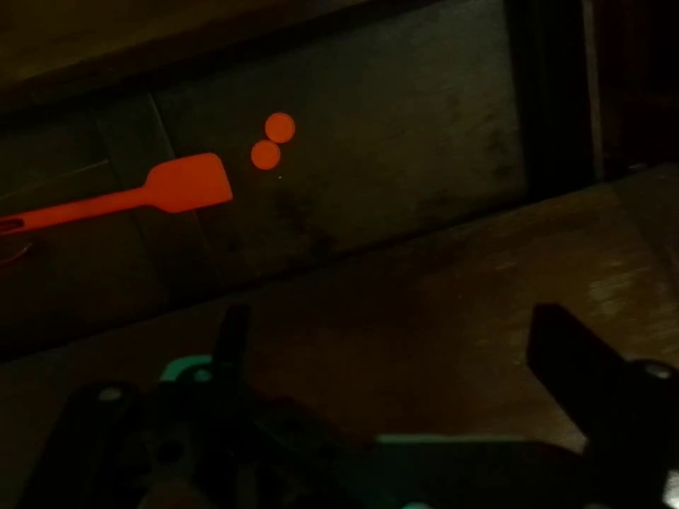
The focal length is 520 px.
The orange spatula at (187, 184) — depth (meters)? It's roughly 0.562m from the lens.
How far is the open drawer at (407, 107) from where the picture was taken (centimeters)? The depth is 56.6cm.
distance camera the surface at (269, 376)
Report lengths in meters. 0.449m from the camera.
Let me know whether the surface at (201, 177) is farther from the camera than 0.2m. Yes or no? yes
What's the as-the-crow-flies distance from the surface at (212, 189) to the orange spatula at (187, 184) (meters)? Roughly 0.028m in a straight line.
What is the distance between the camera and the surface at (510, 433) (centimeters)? I'd estimate 41.7cm.
